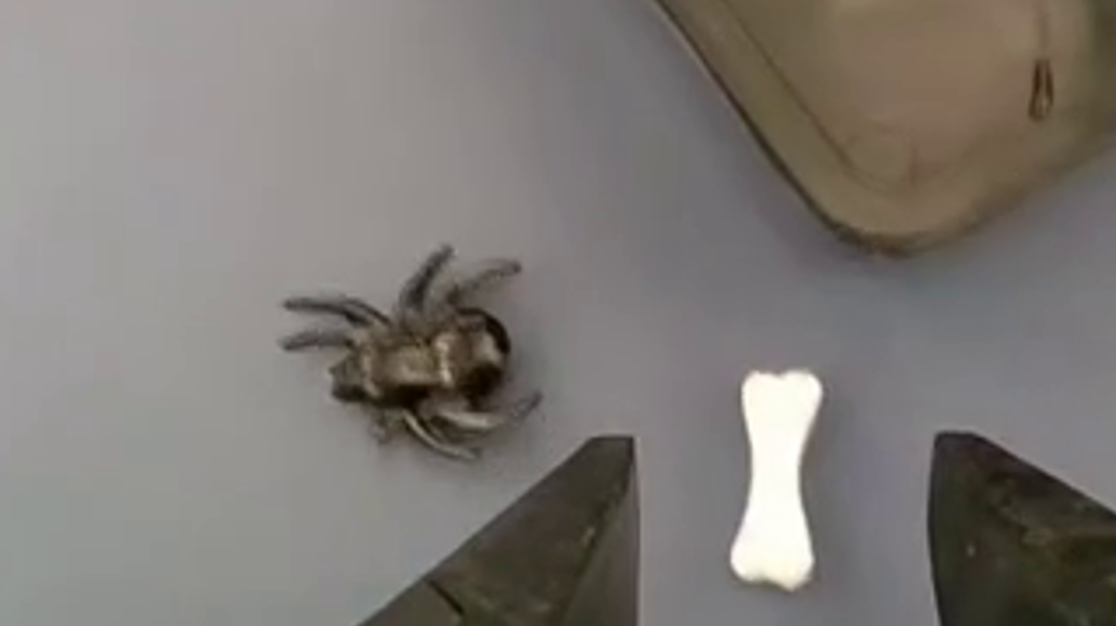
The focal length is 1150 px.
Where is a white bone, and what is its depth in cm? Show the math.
Position in the image: (771, 554)
Edge pixels: (771, 585), (780, 375)
Apparent size = √((780 - 771)² + (585 - 375)²) = 210 px
Real size ≈ 2.5 cm
Distance = focal length · real size / apparent size = 1150 · 2.5 / 210 = 13.7 cm
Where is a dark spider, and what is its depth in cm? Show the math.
Position in the image: (421, 368)
Edge pixels: (399, 302), (453, 457)
Apparent size = √((453 - 399)² + (457 - 302)²) = 164 px
Real size ≈ 2.2 cm
Distance = focal length · real size / apparent size = 1150 · 2.2 / 164 = 15.4 cm
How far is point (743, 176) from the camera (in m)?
0.15
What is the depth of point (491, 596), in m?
0.07
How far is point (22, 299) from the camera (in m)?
0.15
